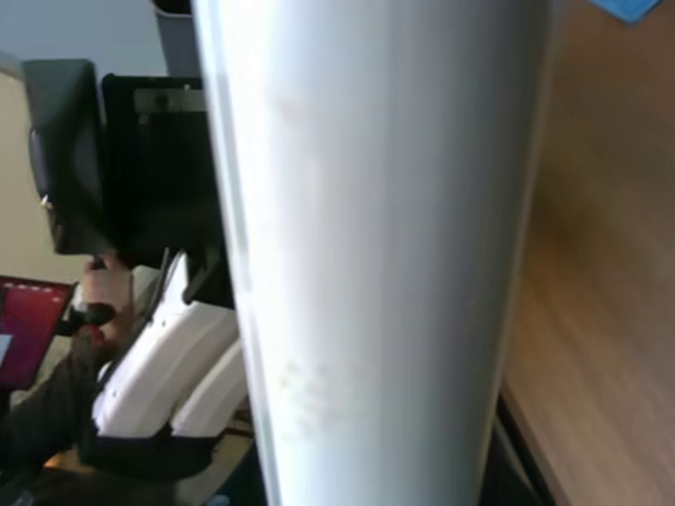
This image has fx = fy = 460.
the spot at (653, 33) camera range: 32.7 centimeters
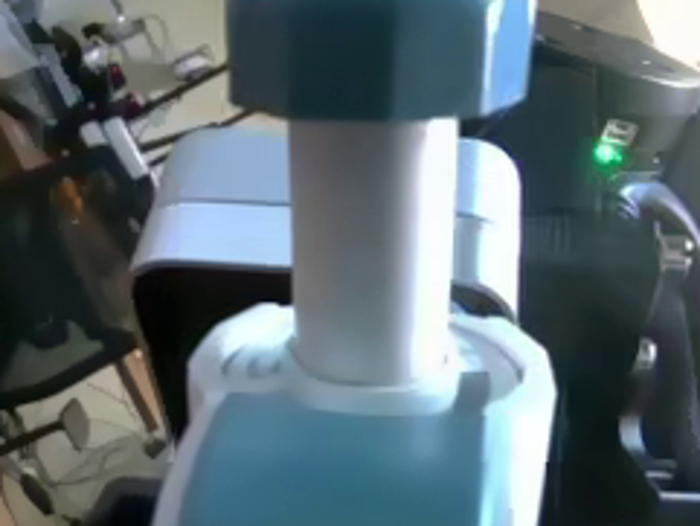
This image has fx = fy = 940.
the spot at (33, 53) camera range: 280.8 centimeters
